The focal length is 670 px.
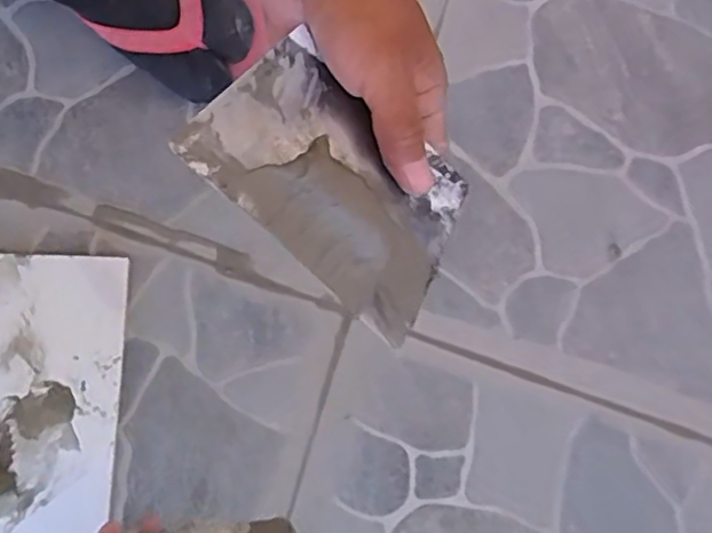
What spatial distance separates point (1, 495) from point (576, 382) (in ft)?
1.318

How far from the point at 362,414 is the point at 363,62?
279 millimetres

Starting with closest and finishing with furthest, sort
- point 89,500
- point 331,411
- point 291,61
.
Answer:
point 291,61 → point 89,500 → point 331,411

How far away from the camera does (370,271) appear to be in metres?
0.317

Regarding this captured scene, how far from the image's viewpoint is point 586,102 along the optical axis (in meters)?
0.552

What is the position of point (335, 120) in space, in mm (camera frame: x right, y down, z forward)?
(-11, -70, 320)

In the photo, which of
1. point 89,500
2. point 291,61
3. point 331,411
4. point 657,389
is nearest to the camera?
point 291,61

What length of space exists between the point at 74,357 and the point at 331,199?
0.822 ft

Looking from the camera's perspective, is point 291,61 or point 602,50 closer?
point 291,61

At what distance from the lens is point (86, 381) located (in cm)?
44.5

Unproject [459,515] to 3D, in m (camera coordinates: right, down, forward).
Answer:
(0.063, 0.165, 0.504)

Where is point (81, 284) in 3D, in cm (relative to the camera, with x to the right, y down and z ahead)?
(-19.4, 1.4, 45.1)

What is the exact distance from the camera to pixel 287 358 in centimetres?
48.8

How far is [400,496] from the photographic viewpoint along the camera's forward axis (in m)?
0.497

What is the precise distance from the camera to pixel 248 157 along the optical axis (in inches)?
11.48

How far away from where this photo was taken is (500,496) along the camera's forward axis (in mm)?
511

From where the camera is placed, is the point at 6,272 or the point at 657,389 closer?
the point at 6,272

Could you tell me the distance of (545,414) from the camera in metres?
0.521

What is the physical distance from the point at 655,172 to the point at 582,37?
0.383 ft

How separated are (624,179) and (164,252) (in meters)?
0.352

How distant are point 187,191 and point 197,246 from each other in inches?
1.65

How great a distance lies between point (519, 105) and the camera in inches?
21.37
